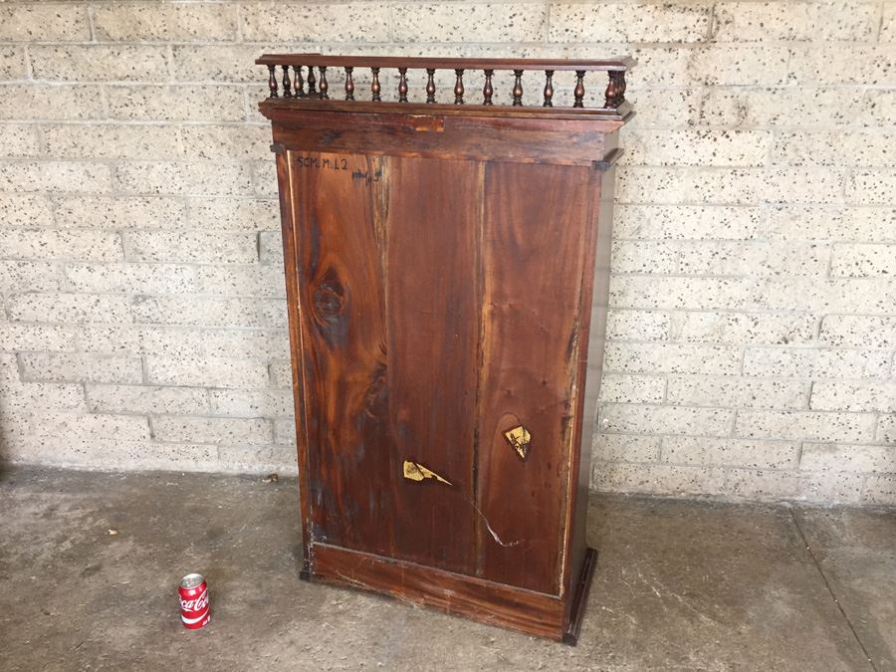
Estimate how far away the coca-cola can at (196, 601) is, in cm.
181.8
